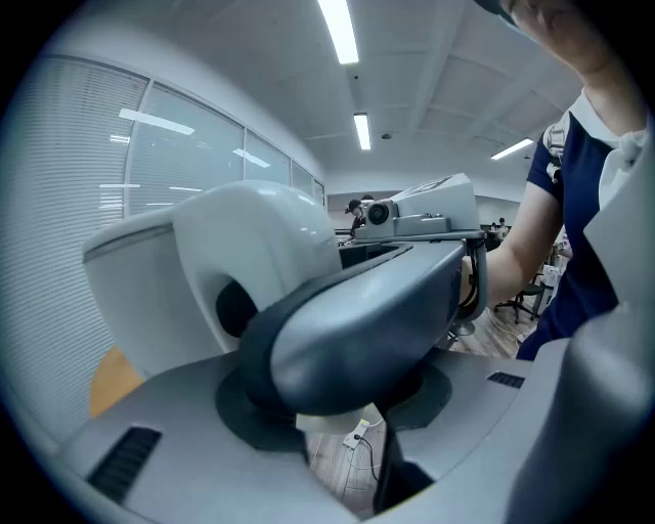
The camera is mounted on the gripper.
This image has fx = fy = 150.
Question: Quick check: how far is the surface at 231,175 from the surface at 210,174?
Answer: 25 cm

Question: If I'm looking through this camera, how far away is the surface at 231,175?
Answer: 122 cm

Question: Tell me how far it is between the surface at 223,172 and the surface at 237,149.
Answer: 34 cm

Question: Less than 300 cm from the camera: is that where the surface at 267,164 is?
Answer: Yes

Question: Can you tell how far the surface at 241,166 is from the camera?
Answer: 131 cm

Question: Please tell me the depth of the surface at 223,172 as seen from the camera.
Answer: 112 cm

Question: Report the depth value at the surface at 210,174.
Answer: 99 cm

